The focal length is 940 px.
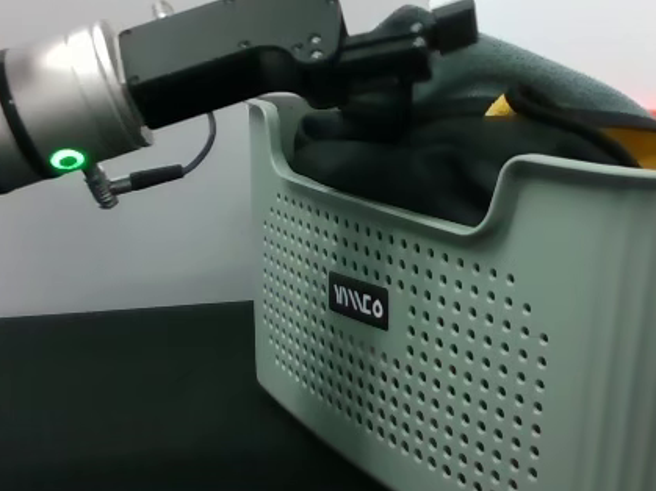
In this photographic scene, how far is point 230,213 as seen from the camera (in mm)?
818

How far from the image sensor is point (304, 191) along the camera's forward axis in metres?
0.53

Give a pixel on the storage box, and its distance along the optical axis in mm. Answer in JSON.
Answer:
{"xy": [539, 379], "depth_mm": 396}

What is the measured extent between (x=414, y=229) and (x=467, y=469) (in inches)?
4.60

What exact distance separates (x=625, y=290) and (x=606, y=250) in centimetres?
1.7

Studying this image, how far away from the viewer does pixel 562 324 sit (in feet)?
1.25

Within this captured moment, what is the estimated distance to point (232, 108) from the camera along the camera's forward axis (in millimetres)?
791

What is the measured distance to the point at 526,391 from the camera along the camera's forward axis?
1.320 ft

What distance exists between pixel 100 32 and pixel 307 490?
26.1 cm

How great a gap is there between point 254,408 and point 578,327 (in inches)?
11.50

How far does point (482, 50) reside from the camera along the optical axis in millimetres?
464

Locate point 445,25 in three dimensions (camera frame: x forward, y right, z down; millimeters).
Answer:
(394, 49, -91)

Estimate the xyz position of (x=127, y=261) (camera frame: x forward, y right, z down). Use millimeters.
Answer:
(796, -165, 14)

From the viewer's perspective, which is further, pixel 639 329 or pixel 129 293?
pixel 129 293

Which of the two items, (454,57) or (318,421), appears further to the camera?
(318,421)

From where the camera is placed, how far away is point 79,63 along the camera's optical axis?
1.277 feet

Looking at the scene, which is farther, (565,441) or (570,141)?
(570,141)

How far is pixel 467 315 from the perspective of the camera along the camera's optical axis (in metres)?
0.42
